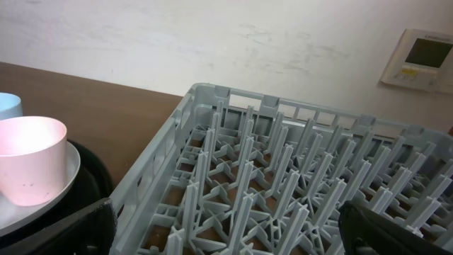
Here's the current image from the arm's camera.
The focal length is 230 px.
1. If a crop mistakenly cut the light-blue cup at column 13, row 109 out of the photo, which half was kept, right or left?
right
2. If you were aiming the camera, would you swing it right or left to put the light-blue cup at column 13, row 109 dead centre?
left
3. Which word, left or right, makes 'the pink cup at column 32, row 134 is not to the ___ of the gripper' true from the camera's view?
right
